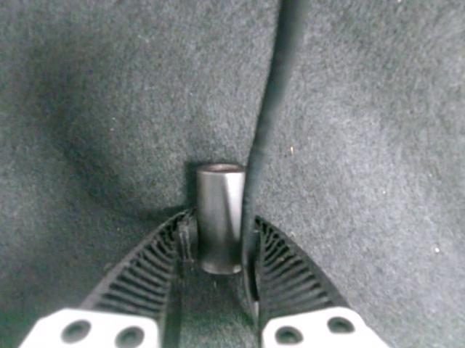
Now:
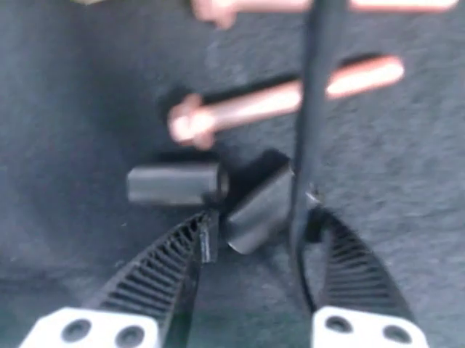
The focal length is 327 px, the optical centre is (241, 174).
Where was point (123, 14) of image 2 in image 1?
out of view
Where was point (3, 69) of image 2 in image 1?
out of view
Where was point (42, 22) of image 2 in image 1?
out of view
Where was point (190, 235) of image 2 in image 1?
on the gripper
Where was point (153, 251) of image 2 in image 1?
on the gripper
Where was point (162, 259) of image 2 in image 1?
on the gripper
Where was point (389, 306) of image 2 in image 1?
on the gripper
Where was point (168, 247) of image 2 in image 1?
on the gripper
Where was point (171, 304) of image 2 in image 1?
on the gripper
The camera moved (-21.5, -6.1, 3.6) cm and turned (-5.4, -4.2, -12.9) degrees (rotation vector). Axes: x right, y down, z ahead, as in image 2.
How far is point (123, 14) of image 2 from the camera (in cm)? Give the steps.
In image 1: out of view, so can't triangulate
Depth by eye: about 12.0 cm
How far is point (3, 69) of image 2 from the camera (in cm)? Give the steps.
In image 1: out of view, so can't triangulate
Depth by eye: about 13.5 cm
